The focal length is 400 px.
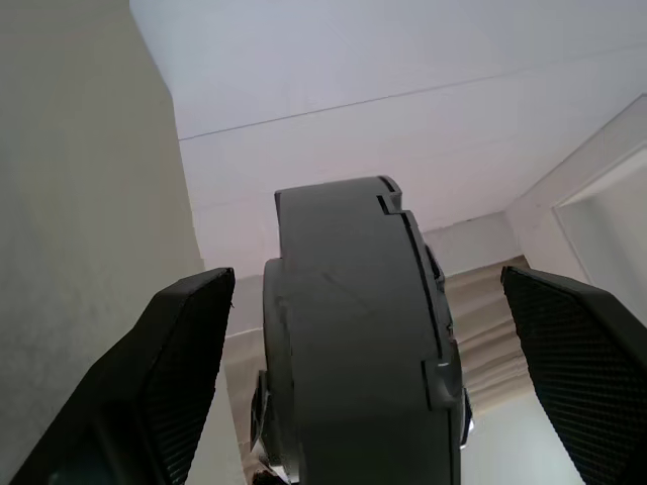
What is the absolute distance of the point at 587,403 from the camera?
7.0cm

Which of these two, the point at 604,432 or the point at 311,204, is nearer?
the point at 604,432

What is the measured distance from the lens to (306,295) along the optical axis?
0.086m

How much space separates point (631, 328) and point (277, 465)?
7.7 centimetres

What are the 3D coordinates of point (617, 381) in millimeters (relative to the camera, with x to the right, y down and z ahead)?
(48, 22, 63)

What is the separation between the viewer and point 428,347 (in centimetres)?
7.5

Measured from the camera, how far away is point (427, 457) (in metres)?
0.071

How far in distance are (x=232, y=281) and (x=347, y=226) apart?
3.3cm

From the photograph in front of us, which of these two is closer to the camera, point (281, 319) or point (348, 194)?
point (281, 319)

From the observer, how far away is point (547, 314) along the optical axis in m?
0.082

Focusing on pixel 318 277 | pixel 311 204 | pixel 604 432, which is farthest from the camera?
pixel 311 204

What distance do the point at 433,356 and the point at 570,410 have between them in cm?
3.0

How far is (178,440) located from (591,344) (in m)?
0.074

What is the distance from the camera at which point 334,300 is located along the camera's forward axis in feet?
0.277

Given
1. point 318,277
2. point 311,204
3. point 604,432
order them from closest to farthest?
1. point 604,432
2. point 318,277
3. point 311,204

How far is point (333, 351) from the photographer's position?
0.251ft

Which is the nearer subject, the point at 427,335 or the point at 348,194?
the point at 427,335

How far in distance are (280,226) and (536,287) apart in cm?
6.2

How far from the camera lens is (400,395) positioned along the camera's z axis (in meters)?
0.071

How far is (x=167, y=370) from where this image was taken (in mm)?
65

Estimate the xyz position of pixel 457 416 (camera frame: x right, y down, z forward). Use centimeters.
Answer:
(2.4, 3.1, 7.0)

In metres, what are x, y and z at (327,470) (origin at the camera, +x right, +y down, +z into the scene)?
(0.000, 0.042, 0.072)
